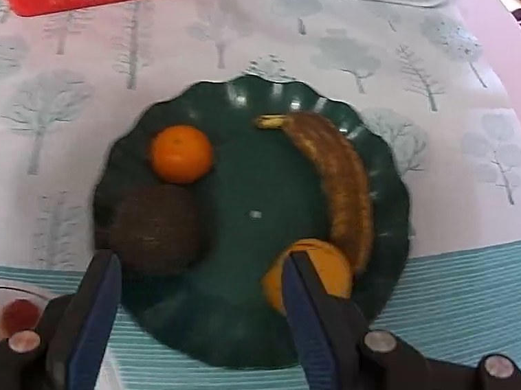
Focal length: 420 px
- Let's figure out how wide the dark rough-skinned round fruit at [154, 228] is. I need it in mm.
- ~64 mm
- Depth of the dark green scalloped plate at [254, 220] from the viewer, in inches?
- ~12.4 in
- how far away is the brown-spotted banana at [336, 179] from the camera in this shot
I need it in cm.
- ~29.9 cm
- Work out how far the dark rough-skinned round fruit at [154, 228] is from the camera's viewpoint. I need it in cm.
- ~26.3 cm
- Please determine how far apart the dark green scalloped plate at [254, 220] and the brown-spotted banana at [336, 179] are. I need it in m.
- ~0.069 m
